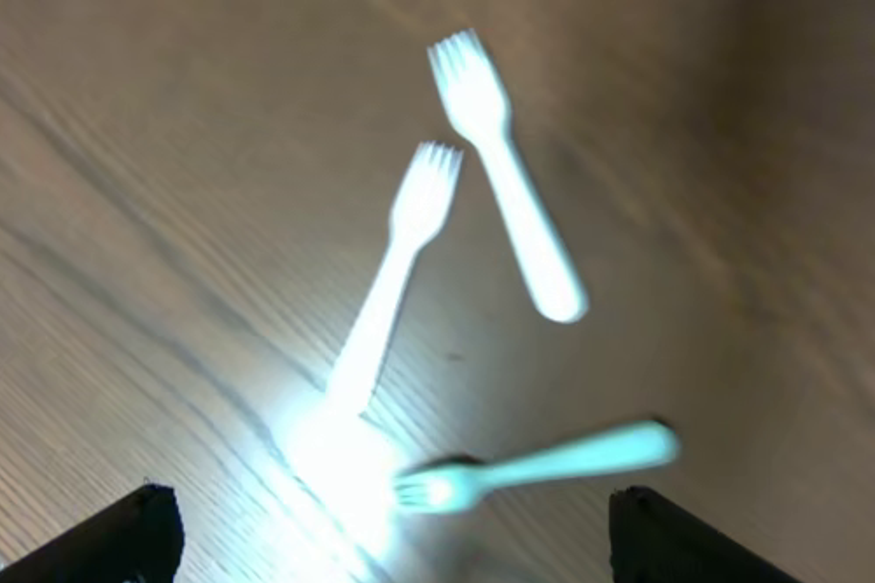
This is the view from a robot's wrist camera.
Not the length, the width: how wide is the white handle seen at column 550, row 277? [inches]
0.9

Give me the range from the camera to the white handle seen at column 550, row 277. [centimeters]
31.1

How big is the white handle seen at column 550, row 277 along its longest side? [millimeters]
108

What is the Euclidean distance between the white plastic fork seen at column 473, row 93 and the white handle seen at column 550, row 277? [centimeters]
10.9

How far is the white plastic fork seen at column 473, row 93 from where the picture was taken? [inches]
12.2

